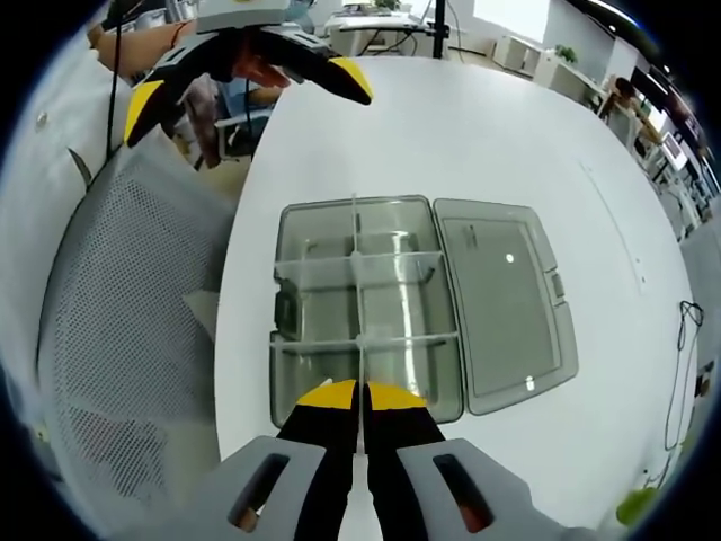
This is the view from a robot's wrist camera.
estimated depth of the box located at (310, 302):
192 millimetres
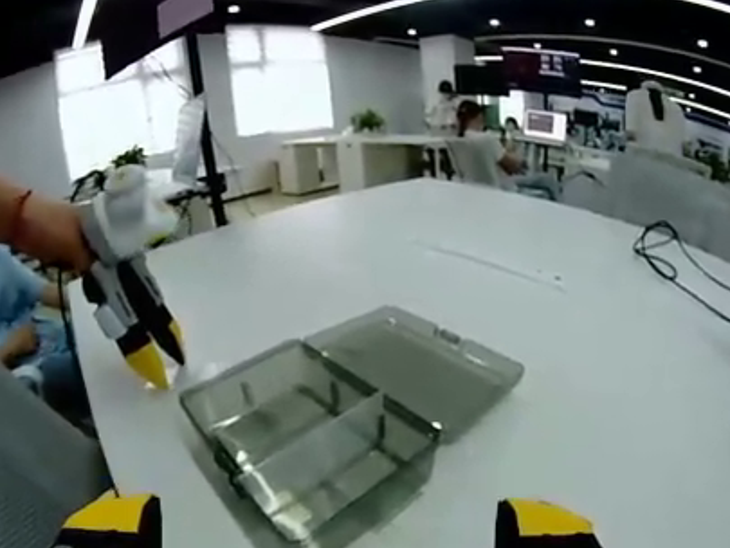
estimated depth of pixel (262, 523):
199 millimetres
